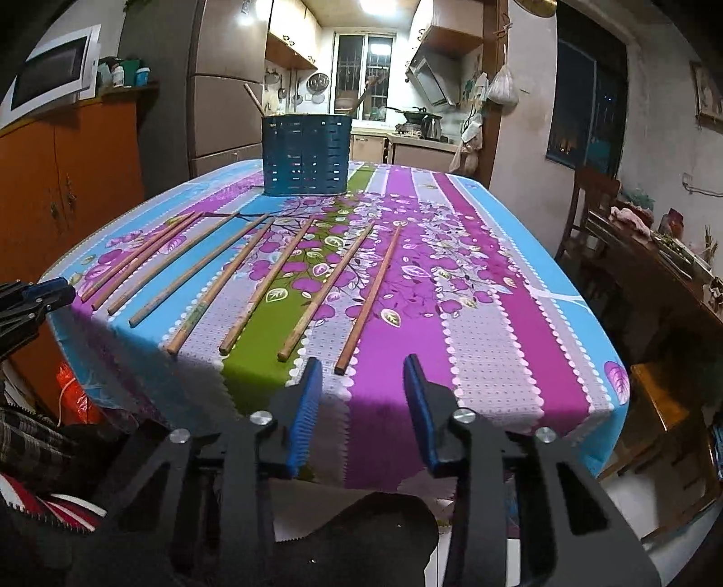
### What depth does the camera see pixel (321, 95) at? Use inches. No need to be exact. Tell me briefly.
The estimated depth of pixel (321, 95) from the camera is 113 in.

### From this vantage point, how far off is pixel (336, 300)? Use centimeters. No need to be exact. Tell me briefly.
The range from the camera to pixel (336, 300) is 22 cm.

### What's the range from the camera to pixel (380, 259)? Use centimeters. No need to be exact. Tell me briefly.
The distance from the camera to pixel (380, 259) is 28 cm.

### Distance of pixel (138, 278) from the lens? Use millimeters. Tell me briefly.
Relative to the camera, pixel (138, 278) sits at a depth of 222 mm.

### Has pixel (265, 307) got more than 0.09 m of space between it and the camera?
Yes.

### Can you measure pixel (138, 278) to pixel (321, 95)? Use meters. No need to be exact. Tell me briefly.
From pixel (138, 278) to pixel (321, 95) it is 3.75 m.

